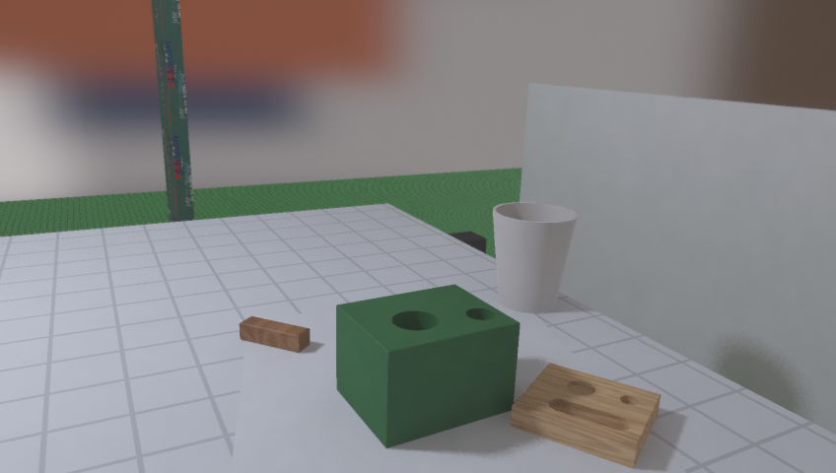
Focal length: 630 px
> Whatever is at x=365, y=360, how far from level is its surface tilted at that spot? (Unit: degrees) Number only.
90
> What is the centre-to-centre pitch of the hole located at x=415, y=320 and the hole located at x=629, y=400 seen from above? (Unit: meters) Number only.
0.147
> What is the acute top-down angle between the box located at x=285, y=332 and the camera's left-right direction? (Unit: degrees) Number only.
22
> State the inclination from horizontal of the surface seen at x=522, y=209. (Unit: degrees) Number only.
82
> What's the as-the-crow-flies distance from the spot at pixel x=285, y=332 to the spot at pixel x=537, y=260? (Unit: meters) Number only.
0.238
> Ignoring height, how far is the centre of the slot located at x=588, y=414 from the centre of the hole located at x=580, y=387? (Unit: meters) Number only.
0.034
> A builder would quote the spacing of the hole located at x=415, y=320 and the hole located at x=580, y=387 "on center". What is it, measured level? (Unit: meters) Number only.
0.118
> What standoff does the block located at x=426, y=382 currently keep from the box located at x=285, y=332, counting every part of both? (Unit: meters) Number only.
0.066
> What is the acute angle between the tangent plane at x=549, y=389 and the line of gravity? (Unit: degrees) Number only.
90
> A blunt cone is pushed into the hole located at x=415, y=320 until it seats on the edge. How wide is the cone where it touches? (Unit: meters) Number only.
0.032
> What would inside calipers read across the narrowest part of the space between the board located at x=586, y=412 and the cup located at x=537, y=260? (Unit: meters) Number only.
0.130
